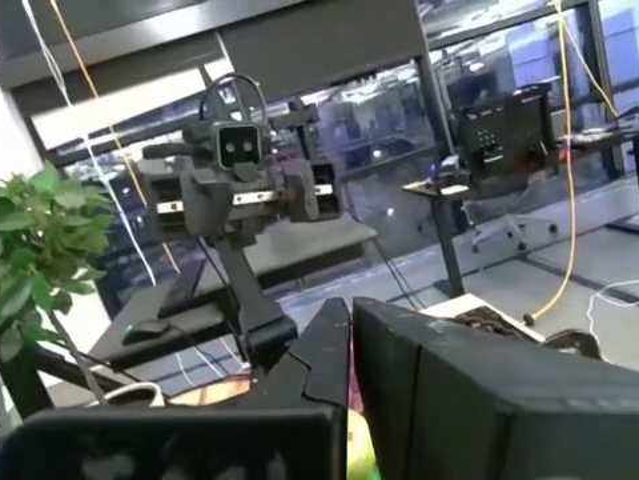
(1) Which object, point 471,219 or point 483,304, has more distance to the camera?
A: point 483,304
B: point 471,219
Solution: B: point 471,219
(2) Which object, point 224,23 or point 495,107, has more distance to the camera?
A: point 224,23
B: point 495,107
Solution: A: point 224,23
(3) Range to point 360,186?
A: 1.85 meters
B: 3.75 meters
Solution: B: 3.75 meters
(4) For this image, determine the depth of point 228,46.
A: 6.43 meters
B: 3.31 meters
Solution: B: 3.31 meters
